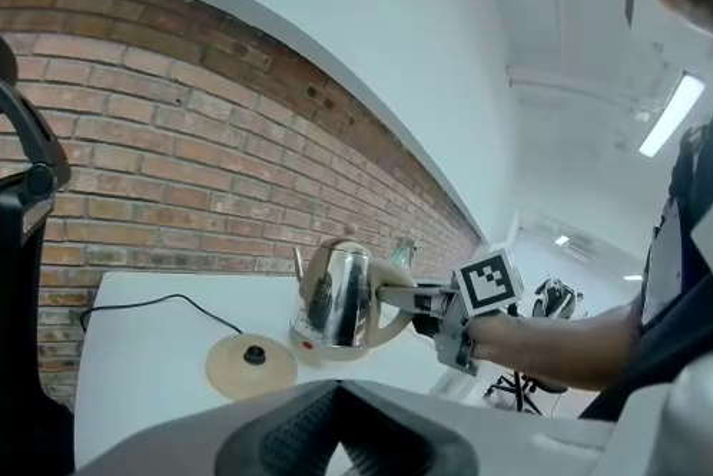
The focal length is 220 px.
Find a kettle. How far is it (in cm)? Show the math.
Location: (337, 313)
Endpoints: (353, 240), (353, 347)
Span in the image = 347 - 240 = 107 px
Real span: about 17.8 cm
Distance from the camera = focal length * real span / span in the image = 220 * 17.8 / 107 = 36.6 cm
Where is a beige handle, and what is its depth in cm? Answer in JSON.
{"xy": [384, 274], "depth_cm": 34.1}
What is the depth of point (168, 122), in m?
0.376
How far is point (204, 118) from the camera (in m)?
0.427
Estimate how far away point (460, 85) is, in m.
0.853
